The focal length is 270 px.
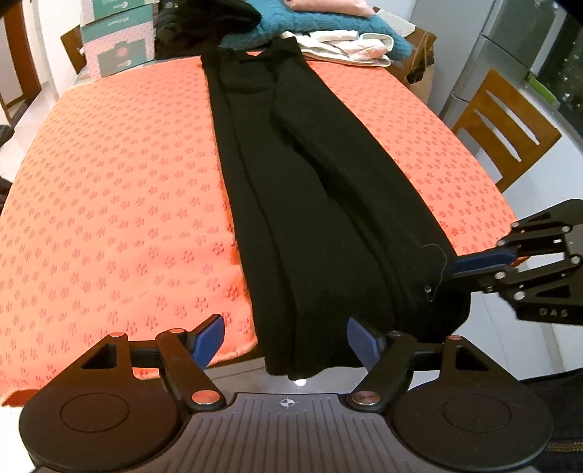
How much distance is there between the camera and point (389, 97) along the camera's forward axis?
1.533ft

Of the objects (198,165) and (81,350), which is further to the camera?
(198,165)

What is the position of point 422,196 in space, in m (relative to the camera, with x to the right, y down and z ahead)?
(0.177, -0.071, 0.324)

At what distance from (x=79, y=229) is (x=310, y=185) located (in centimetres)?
25.5

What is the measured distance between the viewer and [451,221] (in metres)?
0.310

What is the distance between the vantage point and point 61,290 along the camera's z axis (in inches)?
7.70

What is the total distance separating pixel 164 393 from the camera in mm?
56

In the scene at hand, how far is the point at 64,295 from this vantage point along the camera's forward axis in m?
0.194

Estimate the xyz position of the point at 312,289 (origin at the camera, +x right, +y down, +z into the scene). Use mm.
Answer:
(19, 31, 217)

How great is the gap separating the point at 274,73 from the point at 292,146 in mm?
216

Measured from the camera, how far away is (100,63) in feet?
1.167

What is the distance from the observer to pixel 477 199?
0.350 metres

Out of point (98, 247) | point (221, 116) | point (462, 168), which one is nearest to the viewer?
point (98, 247)

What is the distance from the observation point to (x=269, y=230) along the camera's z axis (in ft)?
0.796

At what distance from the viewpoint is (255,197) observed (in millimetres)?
262

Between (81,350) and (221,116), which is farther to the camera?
(221,116)

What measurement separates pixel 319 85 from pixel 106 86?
16.36 inches

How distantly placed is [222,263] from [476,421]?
22.3 centimetres

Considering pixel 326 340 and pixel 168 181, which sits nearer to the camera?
pixel 326 340

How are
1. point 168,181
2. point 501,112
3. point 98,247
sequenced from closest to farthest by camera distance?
point 98,247
point 168,181
point 501,112

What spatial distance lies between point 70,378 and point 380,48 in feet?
2.360

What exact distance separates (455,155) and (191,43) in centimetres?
57.3

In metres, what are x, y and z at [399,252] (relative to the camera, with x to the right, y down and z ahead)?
(0.105, 0.002, 0.243)
